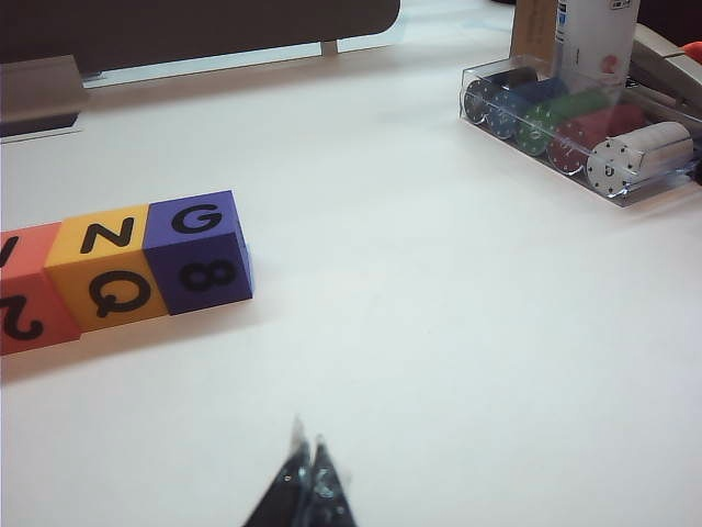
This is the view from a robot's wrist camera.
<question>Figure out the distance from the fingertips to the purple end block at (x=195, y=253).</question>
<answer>roughly 210 millimeters</answer>
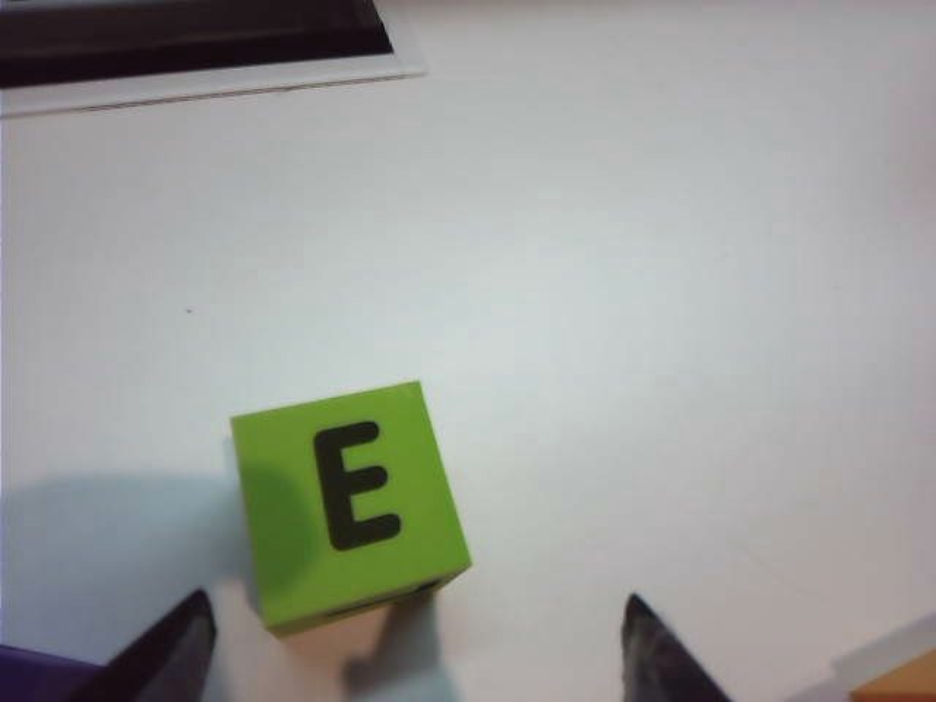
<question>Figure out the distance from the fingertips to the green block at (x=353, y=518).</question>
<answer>roughly 69 millimeters</answer>
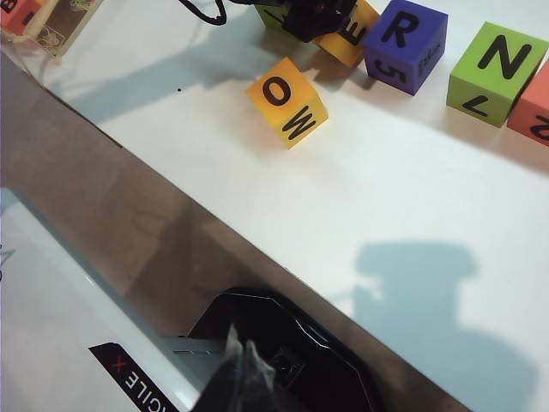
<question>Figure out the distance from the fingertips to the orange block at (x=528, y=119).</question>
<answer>roughly 304 millimeters</answer>
